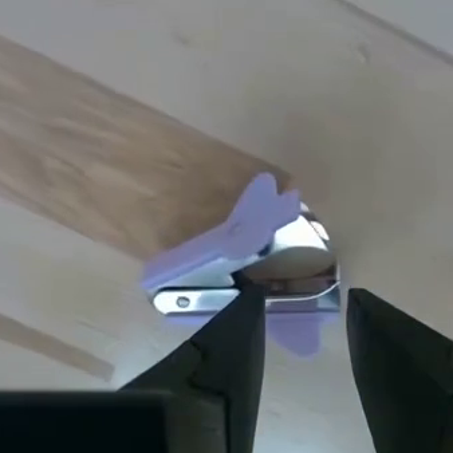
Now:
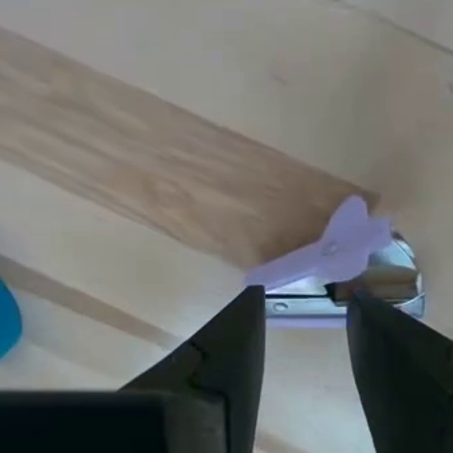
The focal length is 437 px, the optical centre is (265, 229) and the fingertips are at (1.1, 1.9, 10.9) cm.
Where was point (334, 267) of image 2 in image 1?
[241, 252]
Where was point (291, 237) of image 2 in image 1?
[193, 220]
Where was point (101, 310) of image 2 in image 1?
out of view
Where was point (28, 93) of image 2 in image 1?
out of view
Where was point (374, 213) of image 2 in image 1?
[284, 192]
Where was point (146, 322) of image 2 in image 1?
[35, 329]
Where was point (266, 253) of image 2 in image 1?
[165, 240]
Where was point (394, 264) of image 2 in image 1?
[304, 245]
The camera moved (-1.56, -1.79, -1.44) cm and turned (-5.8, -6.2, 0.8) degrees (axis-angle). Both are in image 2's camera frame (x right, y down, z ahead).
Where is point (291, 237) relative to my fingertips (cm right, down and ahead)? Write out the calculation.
In image 1: (193, 220)
Lens distortion: small
Without the rotation = (193, 220) rotated by (5.8, 6.2, -0.8) degrees = (240, 177)
Shift in y = 177 − 237 = -60 px
Pixels from centre = 177 − 229 = -52 px
Depth = (focal length × move down − pixels from centre × move ahead) / shift = (437 × (-1.79) − (-52) × (-1.44)) / (-60) = (-782.23 − 74.88) / (-60) = -857.11 / (-60) = 14.3 cm
Right of the camera = (x − centre x) × depth / focal length = (291 − 265) × 14.3 / 437 = 0.9 cm
Down from the camera = (y − centre y) × depth / focal length = (237 − 229) × 14.3 / 437 = 0.3 cm
From the fingertips = (right, down, depth) − fingertips = (0.9, 0.3, 14.3) − (1.1, 1.9, 10.9) = (-0.2, -1.6, 3.4) cm
Would the fingertips close on that exact spot? no
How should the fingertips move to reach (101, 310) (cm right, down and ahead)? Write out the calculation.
In image 1: out of view, so can't triangulate
Depth by eye ≈ 18.2 cm
Right of the camera = (x − centre x) × depth / focal length = (101 − 265) × 18.2 / 437 = -6.8 cm
Down from the camera = (y − centre y) × depth / focal length = (310 − 229) × 18.2 / 437 = 3.4 cm
From the fingertips = (right, down, depth) − fingertips = (-6.8, 3.4, 18.2) − (1.1, 1.9, 10.9) = (-7.9, 1.5, 7.3) cm
Would the fingertips close on that exact spot? no
